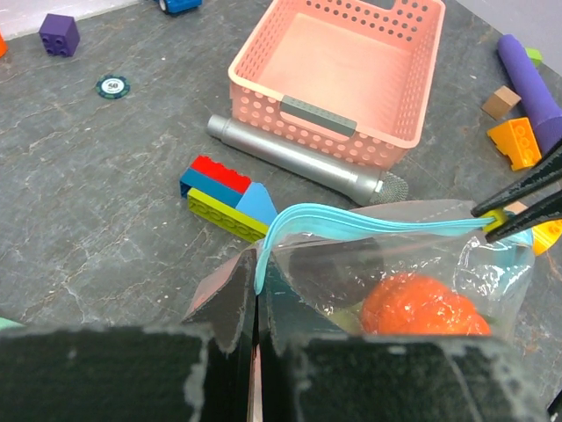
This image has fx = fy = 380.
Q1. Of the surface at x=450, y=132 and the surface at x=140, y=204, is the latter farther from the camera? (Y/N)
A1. N.

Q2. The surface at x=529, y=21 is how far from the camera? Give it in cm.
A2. Approximately 66.5 centimetres.

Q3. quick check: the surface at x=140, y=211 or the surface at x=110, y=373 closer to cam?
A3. The surface at x=110, y=373.

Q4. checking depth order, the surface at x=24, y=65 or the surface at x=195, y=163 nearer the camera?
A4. The surface at x=195, y=163.

